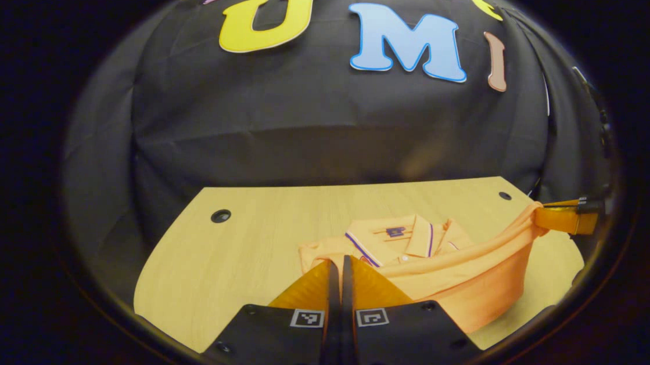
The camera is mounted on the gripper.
Prompt: How far is the striped collar seen at <394, 239> from me, looking through this camera? (in cm)
Response: 31.0 centimeters

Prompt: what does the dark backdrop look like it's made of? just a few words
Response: black fabric

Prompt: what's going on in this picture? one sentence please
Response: a light orange collared shirt lies partly bunched up on a table, with one side held up by a gripper at the right and another gripper's jaws in the foreground.

Prompt: At what distance from the camera does the light wooden table seen at <229, 265> appear? (in cm)
Response: 27.8 centimeters

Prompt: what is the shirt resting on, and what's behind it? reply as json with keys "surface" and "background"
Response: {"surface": "light wood-look table", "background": "black cloth with colorful letters on it"}

